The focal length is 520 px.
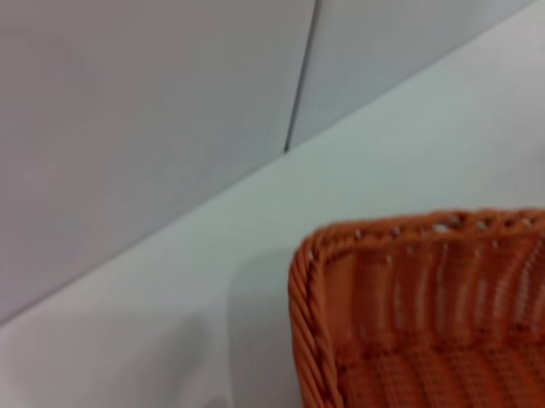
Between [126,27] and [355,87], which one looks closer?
[126,27]

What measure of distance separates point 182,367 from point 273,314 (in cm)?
6.1

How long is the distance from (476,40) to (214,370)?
378 mm

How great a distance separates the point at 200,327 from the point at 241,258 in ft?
0.17

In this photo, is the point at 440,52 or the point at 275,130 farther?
the point at 440,52

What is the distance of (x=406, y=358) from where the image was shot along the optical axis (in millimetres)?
297

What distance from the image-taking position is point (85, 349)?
11.46 inches

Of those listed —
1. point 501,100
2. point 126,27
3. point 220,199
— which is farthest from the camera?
point 501,100

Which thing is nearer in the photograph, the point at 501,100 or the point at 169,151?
the point at 169,151

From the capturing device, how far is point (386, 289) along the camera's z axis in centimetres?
29.0

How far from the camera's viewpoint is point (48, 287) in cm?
30.4

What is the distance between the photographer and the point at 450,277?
0.980 feet

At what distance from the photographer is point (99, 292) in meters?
0.31

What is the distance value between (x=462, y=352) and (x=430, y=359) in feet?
0.07

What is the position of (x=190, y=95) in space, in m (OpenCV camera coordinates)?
(-0.039, -0.057, 0.265)

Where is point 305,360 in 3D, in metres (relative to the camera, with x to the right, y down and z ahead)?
(0.015, 0.062, 0.208)

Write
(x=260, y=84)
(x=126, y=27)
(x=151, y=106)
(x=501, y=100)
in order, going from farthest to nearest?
1. (x=501, y=100)
2. (x=260, y=84)
3. (x=151, y=106)
4. (x=126, y=27)

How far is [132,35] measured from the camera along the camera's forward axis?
21.4 cm

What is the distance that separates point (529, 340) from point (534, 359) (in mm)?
11

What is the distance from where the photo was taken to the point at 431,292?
300 millimetres

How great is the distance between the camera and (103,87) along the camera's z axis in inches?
8.77

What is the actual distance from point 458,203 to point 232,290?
0.18 meters

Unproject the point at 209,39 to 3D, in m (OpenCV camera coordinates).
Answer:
(-0.027, -0.079, 0.245)
